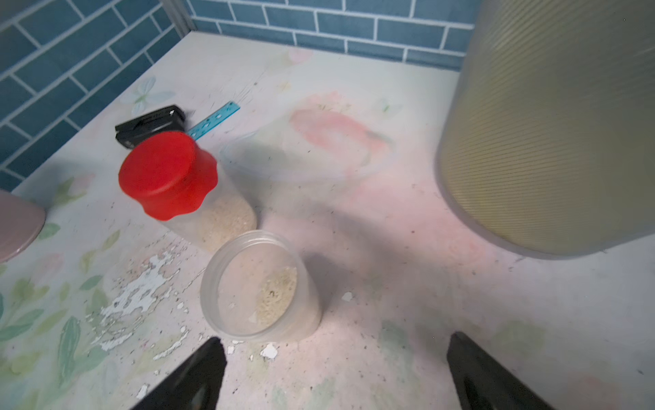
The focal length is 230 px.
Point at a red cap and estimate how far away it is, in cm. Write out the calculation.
Location: (166, 174)
Edges: (138, 145), (200, 205)
Apparent span = sqrt((200 - 138)^2 + (205 - 145)^2) = 86 px
True span ≈ 7.2 cm
Distance from the camera = focal length * true span / apparent span = 230 * 7.2 / 86 = 19.3 cm
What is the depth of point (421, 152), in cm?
34.0
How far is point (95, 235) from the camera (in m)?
0.326
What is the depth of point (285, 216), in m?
0.311
